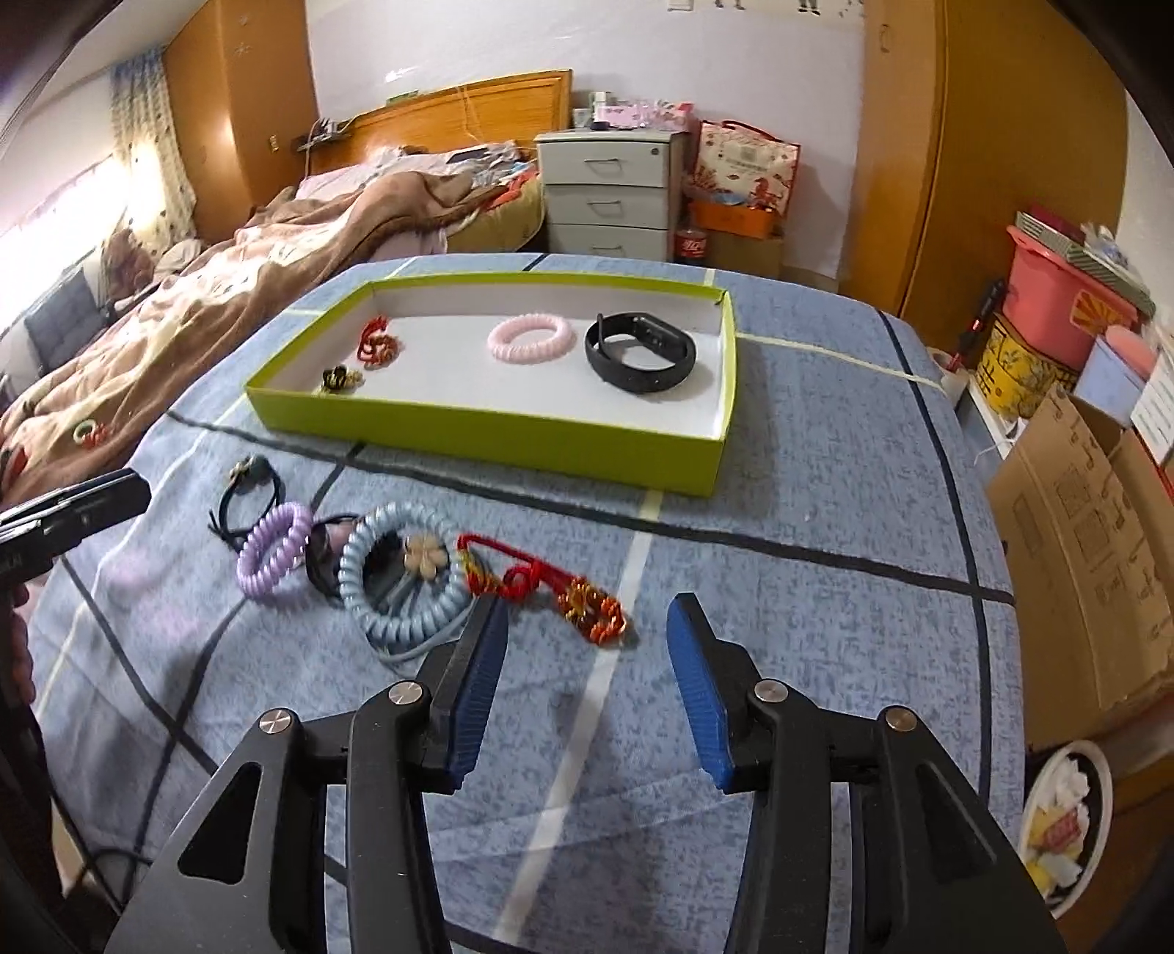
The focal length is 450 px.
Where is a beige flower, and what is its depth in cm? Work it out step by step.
Position in the image: (425, 555)
Opposite edges: (425, 533), (425, 579)
Apparent size = 579 - 533 = 46 px
Physical size ≈ 1.7 cm
Depth = focal length · physical size / apparent size = 450 · 1.7 / 46 = 16.6 cm
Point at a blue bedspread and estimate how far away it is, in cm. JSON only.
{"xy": [845, 551], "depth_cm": 16.2}
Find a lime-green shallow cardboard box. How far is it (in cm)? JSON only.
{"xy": [478, 419], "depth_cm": 18.3}
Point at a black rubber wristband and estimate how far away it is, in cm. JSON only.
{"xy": [658, 336], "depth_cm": 24.8}
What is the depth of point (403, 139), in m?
1.409
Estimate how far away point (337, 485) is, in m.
0.201
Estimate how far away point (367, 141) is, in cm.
144.7
